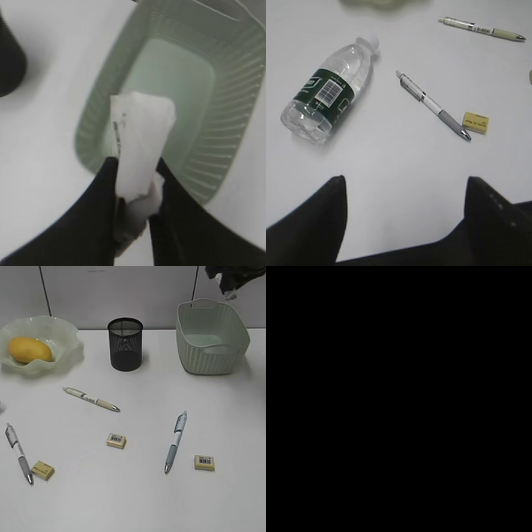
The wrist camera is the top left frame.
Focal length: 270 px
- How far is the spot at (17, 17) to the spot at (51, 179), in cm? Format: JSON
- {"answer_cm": 19.5}
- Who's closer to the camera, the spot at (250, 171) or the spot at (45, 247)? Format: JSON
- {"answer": "spot at (45, 247)"}
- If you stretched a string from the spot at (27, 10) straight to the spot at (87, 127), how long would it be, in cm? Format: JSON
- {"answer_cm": 16.3}
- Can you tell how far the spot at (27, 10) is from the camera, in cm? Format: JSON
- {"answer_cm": 32.5}
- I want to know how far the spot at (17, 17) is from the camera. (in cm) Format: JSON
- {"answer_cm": 32.3}
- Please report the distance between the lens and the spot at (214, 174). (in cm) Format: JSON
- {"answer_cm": 26.2}
